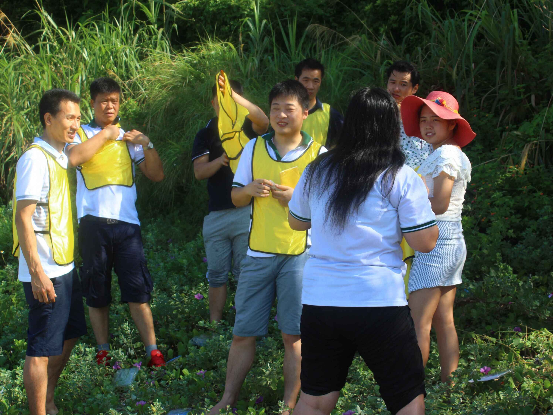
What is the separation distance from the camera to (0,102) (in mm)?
8029

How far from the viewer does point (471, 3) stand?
7.60m

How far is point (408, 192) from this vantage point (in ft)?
7.59

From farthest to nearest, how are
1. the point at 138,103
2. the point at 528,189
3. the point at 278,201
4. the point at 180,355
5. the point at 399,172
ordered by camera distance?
the point at 138,103 → the point at 528,189 → the point at 180,355 → the point at 278,201 → the point at 399,172

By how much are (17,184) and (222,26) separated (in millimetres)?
6501

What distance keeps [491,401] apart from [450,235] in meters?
0.84

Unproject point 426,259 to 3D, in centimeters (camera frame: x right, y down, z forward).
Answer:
(78, 27, 309)

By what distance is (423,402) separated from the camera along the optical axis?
2412 millimetres

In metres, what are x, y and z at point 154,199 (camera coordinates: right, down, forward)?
(-1.50, -0.10, 7.35)

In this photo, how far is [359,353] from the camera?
233 cm

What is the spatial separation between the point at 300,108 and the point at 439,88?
155 inches

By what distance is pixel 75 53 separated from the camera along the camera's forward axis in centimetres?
815

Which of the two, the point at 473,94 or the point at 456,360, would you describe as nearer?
the point at 456,360

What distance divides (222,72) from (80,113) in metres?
0.87

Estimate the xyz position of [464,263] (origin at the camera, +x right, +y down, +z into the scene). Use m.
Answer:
(1.28, 0.38, 4.06)

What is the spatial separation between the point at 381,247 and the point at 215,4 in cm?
750

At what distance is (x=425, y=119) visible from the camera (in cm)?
322

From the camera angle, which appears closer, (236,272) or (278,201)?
(278,201)

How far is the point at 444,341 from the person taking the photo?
3204 mm

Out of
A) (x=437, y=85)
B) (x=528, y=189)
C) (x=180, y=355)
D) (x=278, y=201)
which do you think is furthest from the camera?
(x=437, y=85)

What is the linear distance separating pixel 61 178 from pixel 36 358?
99cm

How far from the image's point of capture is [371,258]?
2.33 meters

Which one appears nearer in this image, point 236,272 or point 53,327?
point 53,327
